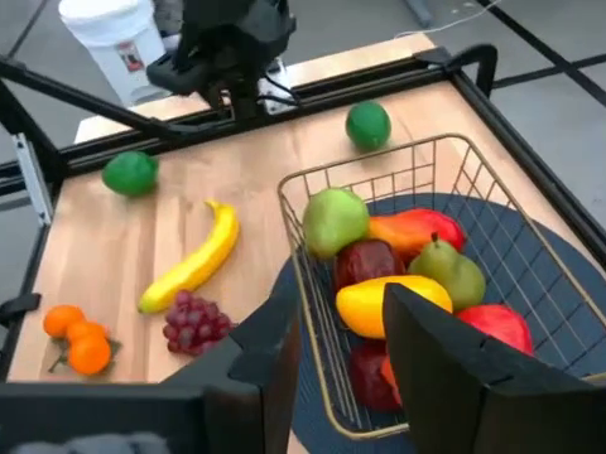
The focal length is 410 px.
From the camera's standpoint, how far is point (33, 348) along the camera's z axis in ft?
1.69

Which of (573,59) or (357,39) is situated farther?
(357,39)

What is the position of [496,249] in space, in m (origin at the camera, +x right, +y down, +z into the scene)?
(0.235, 0.027, 0.494)

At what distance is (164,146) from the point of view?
72.8 centimetres

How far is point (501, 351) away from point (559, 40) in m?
2.72

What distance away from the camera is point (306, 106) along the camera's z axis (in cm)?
72.6

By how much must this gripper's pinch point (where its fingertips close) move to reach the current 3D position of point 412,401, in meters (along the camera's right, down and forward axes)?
(0.013, 0.017, -0.025)

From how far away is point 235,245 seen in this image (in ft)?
1.88

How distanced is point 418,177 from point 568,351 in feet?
0.95

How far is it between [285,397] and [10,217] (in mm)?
2408

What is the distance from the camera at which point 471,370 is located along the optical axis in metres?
0.06

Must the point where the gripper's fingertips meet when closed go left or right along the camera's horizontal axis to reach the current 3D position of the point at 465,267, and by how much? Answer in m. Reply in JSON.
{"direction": "right", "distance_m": 0.154}

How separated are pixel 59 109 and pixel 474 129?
263.2cm

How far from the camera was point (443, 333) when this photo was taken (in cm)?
7.5

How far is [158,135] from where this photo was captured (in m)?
0.71

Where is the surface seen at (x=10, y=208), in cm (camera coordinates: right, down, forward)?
(-148.4, -9.3, 204.4)

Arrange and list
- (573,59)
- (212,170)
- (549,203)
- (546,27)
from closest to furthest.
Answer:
(549,203) → (212,170) → (573,59) → (546,27)

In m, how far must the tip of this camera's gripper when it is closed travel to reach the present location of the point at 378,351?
0.29

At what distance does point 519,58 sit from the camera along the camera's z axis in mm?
2149

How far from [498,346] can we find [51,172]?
808mm

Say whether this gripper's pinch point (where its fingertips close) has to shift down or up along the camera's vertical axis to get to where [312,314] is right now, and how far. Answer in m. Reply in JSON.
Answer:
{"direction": "down", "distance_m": 0.085}

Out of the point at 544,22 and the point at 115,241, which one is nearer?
the point at 115,241

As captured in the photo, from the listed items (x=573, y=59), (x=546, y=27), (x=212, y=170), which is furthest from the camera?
(x=546, y=27)

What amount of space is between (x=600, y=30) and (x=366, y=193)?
2.42 m

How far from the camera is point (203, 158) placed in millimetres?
709

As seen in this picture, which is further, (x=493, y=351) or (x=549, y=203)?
(x=549, y=203)

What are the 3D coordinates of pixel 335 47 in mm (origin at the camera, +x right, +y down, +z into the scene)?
(203, -1135, 2573)
